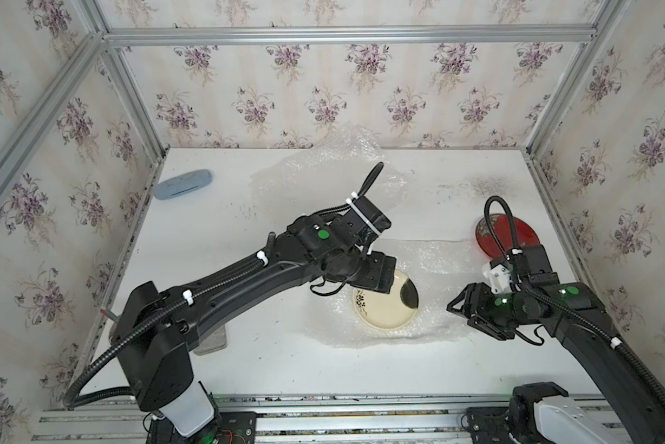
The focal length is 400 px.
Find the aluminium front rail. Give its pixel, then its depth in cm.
(294, 429), 76.0 cm
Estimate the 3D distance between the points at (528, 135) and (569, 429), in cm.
88.6
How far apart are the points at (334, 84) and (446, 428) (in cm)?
85.7
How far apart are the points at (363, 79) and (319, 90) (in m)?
0.125
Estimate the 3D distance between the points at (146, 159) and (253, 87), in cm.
41.1
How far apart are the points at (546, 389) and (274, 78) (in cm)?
92.2
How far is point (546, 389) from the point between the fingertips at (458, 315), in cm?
19.2
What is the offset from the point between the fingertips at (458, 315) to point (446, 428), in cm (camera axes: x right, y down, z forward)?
-3.7, 20.1, -4.6
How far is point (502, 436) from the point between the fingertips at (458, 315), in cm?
22.2
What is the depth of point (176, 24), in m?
0.959
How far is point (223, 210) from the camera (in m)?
1.079
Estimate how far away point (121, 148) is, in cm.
106.7
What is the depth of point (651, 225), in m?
0.849
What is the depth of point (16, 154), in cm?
67.6
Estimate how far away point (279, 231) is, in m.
1.027
